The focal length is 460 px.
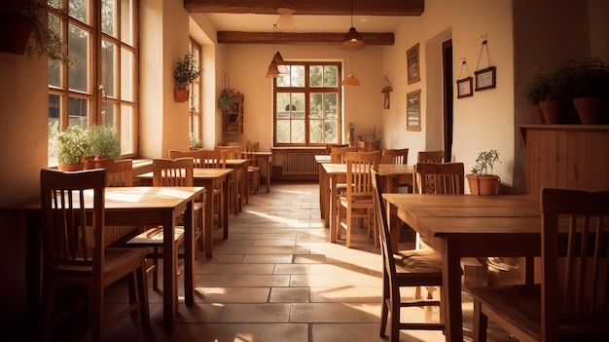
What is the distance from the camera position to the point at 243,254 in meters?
4.21

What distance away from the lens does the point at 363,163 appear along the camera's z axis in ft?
14.8

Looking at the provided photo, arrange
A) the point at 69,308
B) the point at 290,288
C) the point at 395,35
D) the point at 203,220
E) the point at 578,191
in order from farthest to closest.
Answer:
1. the point at 395,35
2. the point at 203,220
3. the point at 290,288
4. the point at 69,308
5. the point at 578,191

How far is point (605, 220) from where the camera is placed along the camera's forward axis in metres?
1.95

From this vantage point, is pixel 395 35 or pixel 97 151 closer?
pixel 97 151

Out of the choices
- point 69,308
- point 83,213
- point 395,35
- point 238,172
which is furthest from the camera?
point 395,35

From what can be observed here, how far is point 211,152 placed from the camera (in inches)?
204

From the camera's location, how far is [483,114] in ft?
14.9

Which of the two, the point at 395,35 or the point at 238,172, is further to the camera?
the point at 395,35

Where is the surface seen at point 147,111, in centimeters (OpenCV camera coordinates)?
(-193, -73, 559)

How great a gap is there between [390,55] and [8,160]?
8257mm

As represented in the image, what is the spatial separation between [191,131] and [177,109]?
194cm

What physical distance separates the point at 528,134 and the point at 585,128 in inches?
26.2

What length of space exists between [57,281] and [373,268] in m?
2.43

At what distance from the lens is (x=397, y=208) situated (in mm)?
2502

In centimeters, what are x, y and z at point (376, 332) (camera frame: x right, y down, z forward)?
(40, 90, 255)

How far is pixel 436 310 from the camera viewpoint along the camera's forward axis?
2.91 meters

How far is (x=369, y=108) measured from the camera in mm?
10477

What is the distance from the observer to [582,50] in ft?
12.4

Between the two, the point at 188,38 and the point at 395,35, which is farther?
the point at 395,35

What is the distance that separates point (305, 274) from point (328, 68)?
7.79m

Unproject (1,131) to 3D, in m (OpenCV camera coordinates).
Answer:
(-1.67, -0.22, 2.50)

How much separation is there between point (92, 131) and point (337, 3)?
4.78 meters
